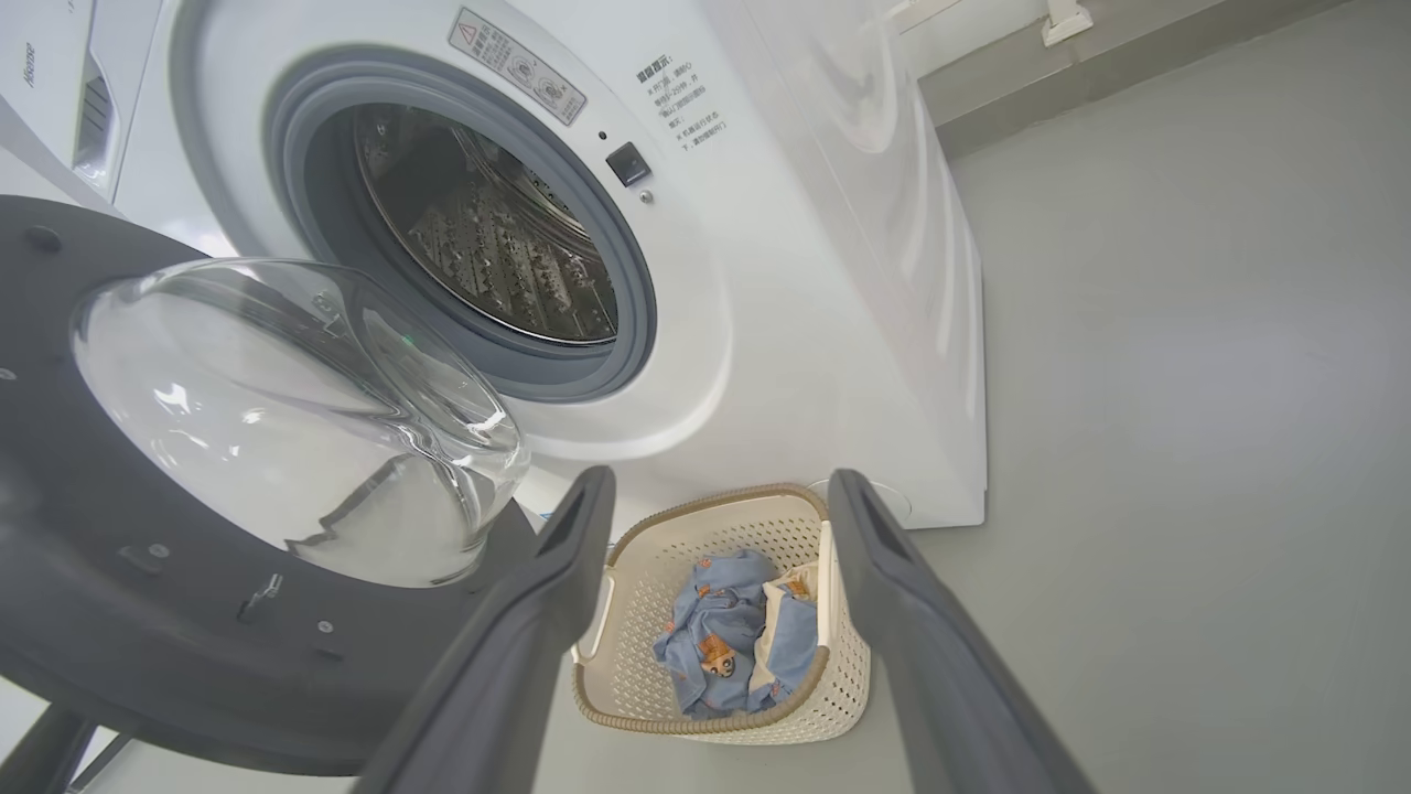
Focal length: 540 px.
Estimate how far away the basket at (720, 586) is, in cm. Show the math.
Actual size ≈ 24.5 cm
Opposite edges: (720, 495), (720, 742)
Size in the image = 742 − 495 = 247 px
Depth = focal length × actual size ÷ size in the image = 540 × 24.5 ÷ 247 = 53.6 cm
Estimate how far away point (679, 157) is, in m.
0.305
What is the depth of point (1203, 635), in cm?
39.4
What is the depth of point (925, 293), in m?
0.481
